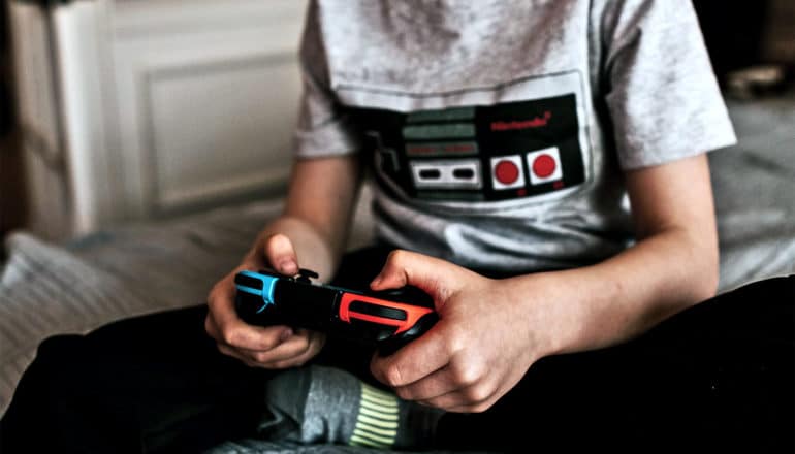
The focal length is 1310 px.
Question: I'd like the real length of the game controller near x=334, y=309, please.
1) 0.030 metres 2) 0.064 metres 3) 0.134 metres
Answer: 3) 0.134 metres

